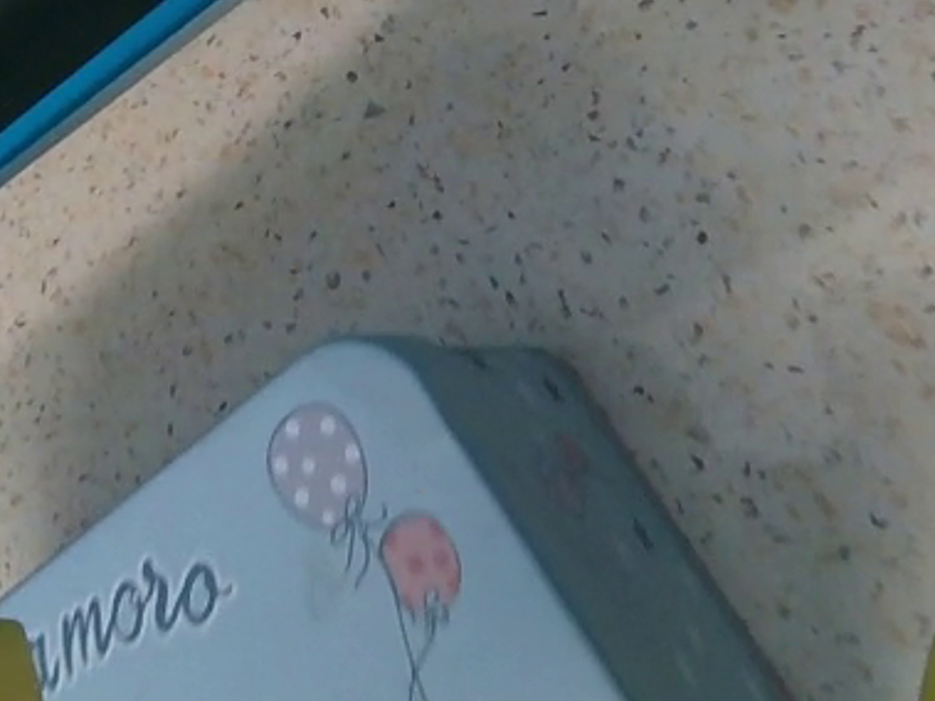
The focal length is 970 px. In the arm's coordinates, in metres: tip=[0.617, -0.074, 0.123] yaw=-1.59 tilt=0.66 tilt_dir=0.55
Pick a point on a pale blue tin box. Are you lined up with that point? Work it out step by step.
Pale blue tin box: at (400, 640)
Spot straight below the gripper: (571, 600)
Error right in the picture ~ -0.023 m
Error up in the picture ~ -0.006 m
Picture right, in the arm's axes = (cos(yaw), sin(yaw)) = (cos(-1.59), sin(-1.59)) = (-0.019, -1.000)
Picture up, in the arm's axes = (-sin(yaw), cos(yaw)) = (1.000, -0.019)
Move = error right * picture right + error up * picture up = -0.023 * (-0.019, -1.000) + (-0.006) * (1.000, -0.019) = (-0.006, 0.023) m
Goal = tip + move = (0.617, -0.074) + (-0.006, 0.023) = (0.611, -0.051) m
Length of the move = sqrt((-0.006)**2 + 0.023**2) = 0.024 m
Lined up (within 0.02 m)? 0.024 >= 0.02, so no
